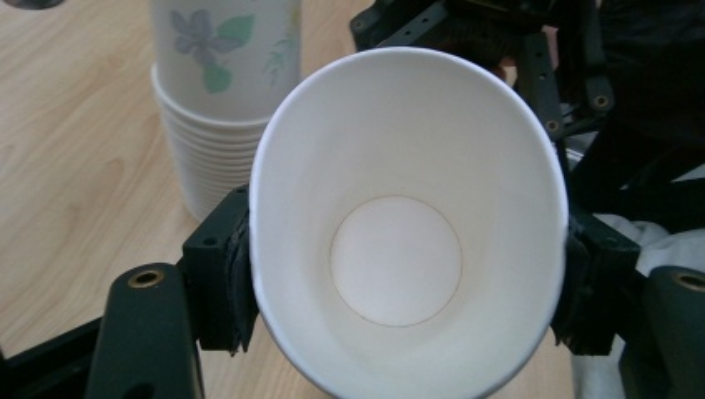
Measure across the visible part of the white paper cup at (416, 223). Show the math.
Real size ≈ 6.6 cm
Opposite edges: (251, 223), (566, 223)
Size in the image = 566 - 251 = 315 px
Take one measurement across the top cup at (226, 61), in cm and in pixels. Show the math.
Real size ≈ 5.9 cm
Opposite edges: (157, 61), (298, 61)
Size in the image = 298 - 157 = 141 px
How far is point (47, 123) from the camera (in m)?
0.256
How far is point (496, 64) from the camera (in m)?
0.181
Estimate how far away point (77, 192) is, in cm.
23.5
